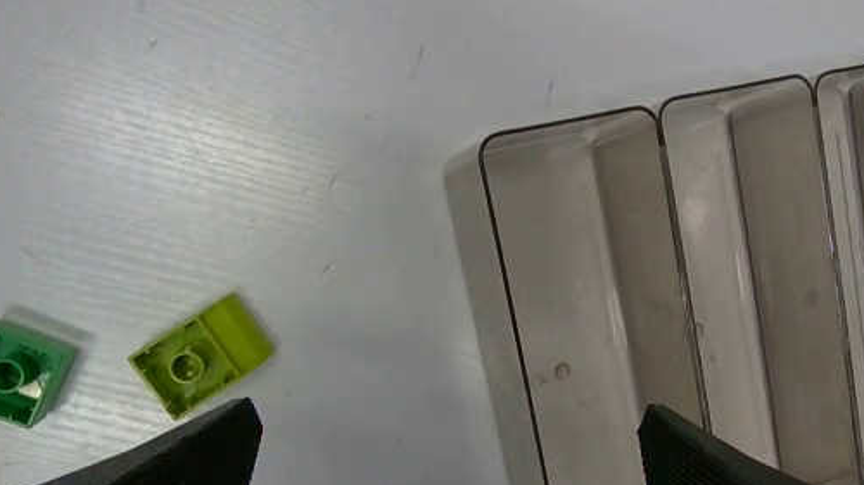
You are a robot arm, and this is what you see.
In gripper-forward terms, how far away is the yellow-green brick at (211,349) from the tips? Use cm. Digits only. 8.8
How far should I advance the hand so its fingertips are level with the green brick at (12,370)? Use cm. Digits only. 7.3
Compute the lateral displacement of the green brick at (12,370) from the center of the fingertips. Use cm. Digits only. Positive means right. -17.6
